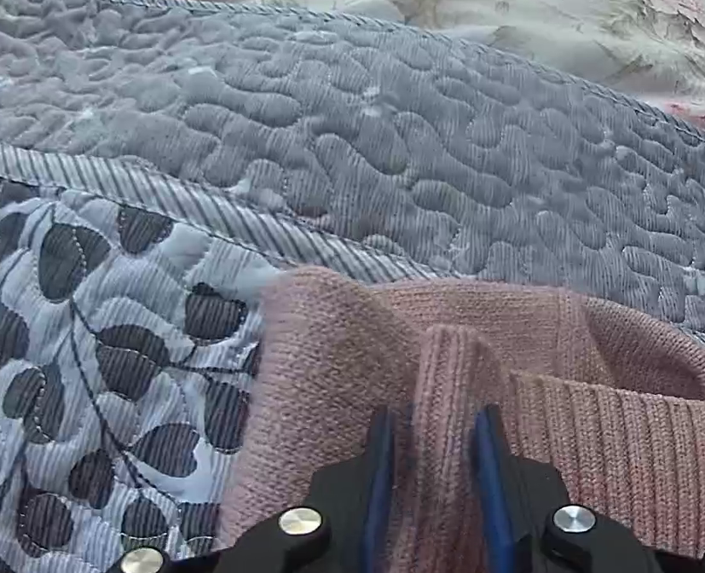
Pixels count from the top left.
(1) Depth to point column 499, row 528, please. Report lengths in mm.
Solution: It's about 76 millimeters away.
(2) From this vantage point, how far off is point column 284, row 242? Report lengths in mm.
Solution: Its depth is about 184 millimeters.
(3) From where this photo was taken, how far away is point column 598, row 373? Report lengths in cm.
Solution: It's roughly 16.7 centimeters from the lens.
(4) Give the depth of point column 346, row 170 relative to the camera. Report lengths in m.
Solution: Maybe 0.203 meters.
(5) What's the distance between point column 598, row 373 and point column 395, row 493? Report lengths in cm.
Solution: 9.5 centimeters
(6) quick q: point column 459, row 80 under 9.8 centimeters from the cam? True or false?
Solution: false
